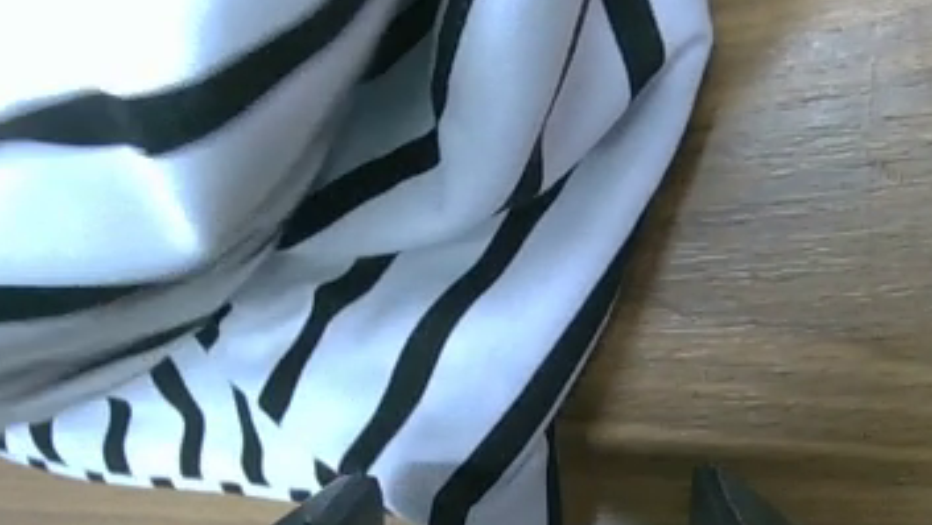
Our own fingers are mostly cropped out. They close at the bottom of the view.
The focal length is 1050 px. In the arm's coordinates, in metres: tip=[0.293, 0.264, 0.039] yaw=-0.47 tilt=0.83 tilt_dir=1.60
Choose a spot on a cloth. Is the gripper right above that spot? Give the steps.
Cloth: at (209, 88)
Where the gripper would land: (558, 487)
Error right in the image ≈ 0.000 m
Error up in the image ≈ 0.053 m
Image right, in the arm's axes = (cos(yaw), sin(yaw)) = (cos(-0.47), sin(-0.47)) = (0.892, -0.453)
Image up, in the arm's axes = (-sin(yaw), cos(yaw)) = (0.453, 0.892)
Move = error right × image right + error up × image up = 0.000 × (0.892, -0.453) + 0.053 × (0.453, 0.892) = (0.024, 0.047) m
New position = tip + move = (0.293, 0.264) + (0.024, 0.047) = (0.317, 0.311) m
Length of the move = √(0.024² + 0.047²) = 0.053 m
Lined up (within 0.02 m)? 0.053 ≥ 0.02, so no
